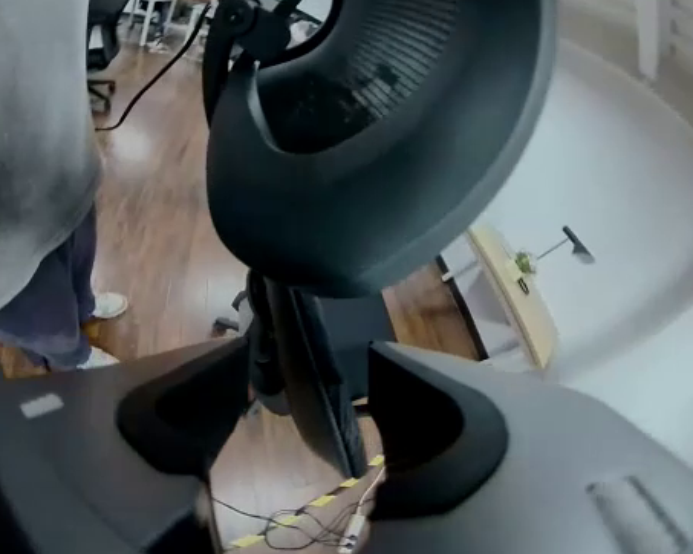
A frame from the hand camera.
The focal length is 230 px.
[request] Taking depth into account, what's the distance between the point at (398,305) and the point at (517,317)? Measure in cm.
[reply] About 85.4cm
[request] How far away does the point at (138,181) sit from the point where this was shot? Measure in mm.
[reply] About 888mm
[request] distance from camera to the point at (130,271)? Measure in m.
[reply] About 0.738m
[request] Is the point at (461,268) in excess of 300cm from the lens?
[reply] No
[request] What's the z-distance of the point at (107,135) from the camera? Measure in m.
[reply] About 0.820m
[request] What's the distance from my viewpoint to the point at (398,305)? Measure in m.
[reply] About 1.765m
